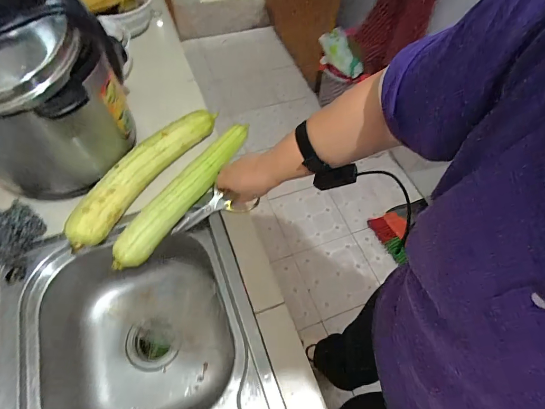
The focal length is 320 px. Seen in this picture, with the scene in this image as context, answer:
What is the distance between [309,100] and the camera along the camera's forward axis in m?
1.720

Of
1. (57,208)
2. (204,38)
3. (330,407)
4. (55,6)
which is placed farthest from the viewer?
(204,38)

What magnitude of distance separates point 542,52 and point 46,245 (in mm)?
717

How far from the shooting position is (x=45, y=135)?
1.592ft

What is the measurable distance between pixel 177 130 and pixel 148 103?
1.610 ft

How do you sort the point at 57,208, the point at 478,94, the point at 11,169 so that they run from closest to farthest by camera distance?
the point at 478,94, the point at 11,169, the point at 57,208

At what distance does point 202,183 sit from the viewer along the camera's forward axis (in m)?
0.597

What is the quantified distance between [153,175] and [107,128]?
11.4 centimetres

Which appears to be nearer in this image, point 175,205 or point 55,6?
point 55,6

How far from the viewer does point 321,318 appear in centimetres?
123.9

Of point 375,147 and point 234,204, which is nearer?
point 375,147

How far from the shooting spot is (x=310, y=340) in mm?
1184

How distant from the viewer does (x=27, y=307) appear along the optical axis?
1.661 feet

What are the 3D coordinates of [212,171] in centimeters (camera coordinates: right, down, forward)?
(-11.4, -6.3, 60.7)

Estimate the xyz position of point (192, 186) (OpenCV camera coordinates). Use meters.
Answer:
(-0.148, -0.033, 0.589)

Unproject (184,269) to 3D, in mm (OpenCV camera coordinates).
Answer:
(-192, 141, 696)

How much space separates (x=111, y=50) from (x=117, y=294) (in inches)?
18.31

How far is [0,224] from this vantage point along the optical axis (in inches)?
20.39

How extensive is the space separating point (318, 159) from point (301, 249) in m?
0.944

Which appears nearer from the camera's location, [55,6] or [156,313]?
[55,6]

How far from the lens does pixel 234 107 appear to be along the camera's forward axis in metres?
1.671

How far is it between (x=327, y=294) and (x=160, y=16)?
1.107m

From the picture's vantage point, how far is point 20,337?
1.605 feet
